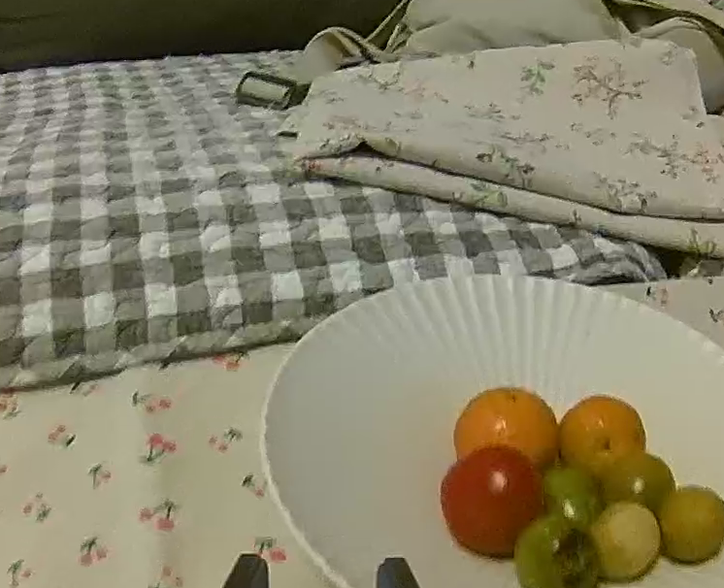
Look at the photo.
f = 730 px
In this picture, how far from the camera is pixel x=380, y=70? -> Approx. 57.4 centimetres
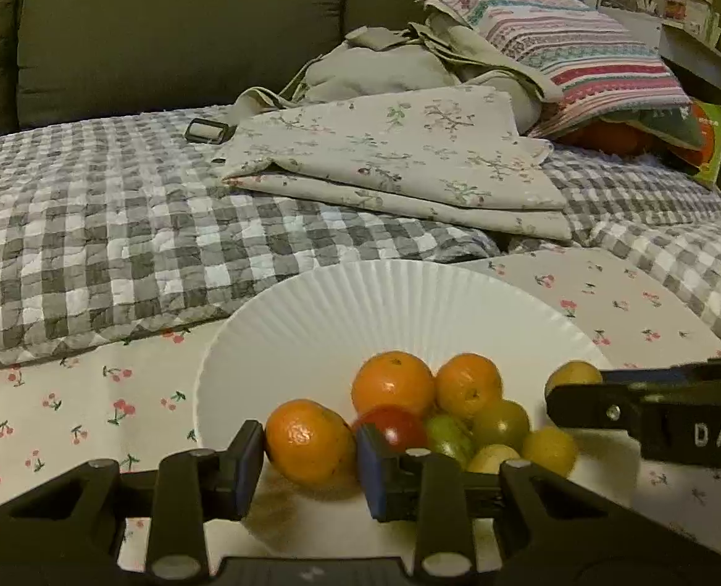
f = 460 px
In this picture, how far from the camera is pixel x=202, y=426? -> Approx. 17.3 centimetres
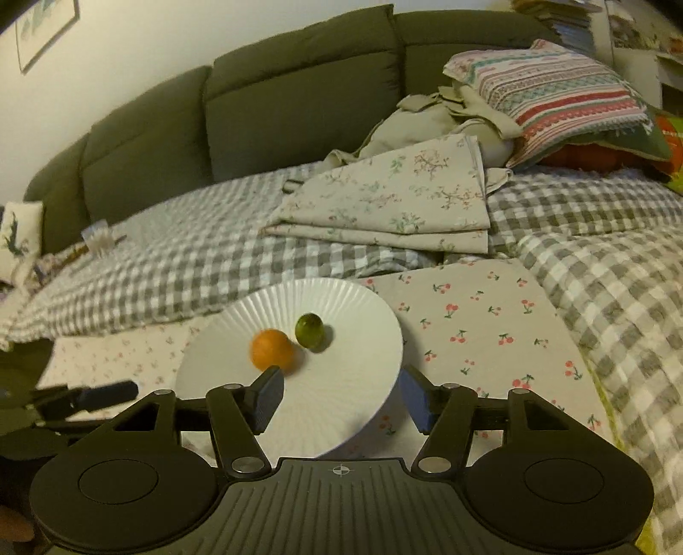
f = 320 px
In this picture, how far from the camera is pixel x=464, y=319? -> Approx. 28.8 centimetres
